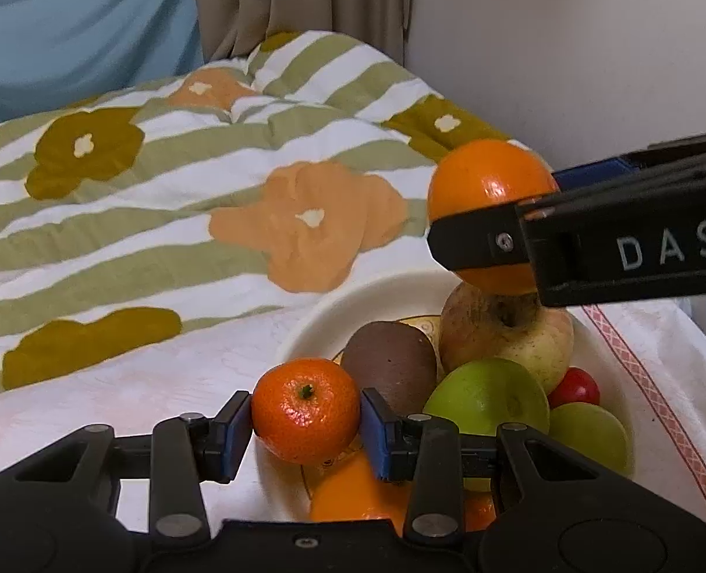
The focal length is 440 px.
**Question:** Does the camera see the kiwi near x=390, y=358 at a greater distance than the small mandarin near x=307, y=410?
A) No
B) Yes
**Answer:** B

**Question:** Quick one: how much further out is the white bowl near x=314, y=329 than the yellowish apple near x=506, y=335?
A) 128 mm
B) 35 mm
C) 244 mm
D) 67 mm
**Answer:** B

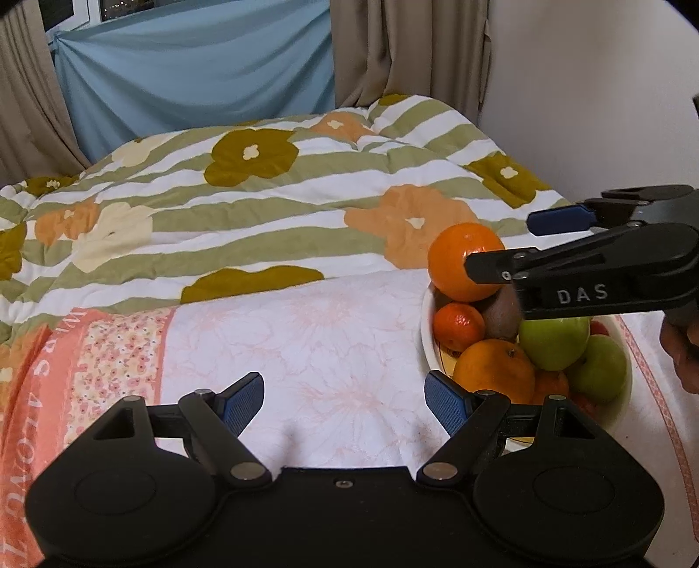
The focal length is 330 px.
**Question:** Does the camera see the bowl near x=430, y=336 at a greater distance than point x=465, y=169?
A) Yes
B) No
**Answer:** B

**Question:** Quick one: how much further out is point x=275, y=120 than point x=597, y=371?
A) 863 mm
B) 3497 mm
C) 1737 mm
D) 429 mm
**Answer:** A

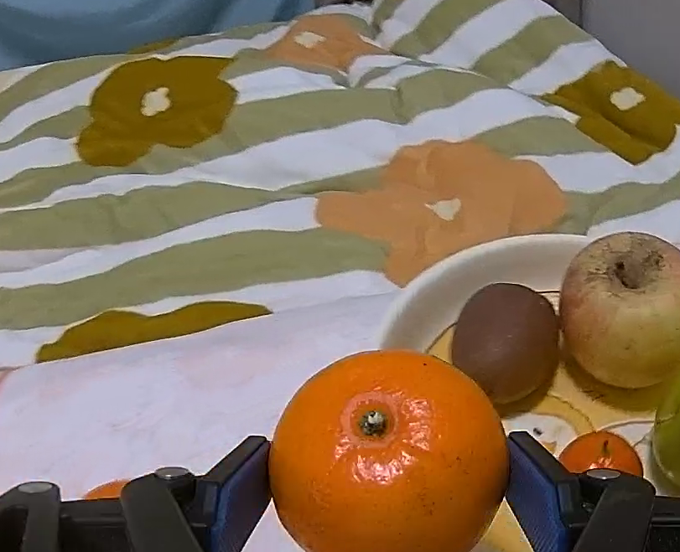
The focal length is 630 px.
**Question:** Does the camera see point x=508, y=395 at a greater distance than the striped floral quilt near x=232, y=177?
A) Yes
B) No
**Answer:** B

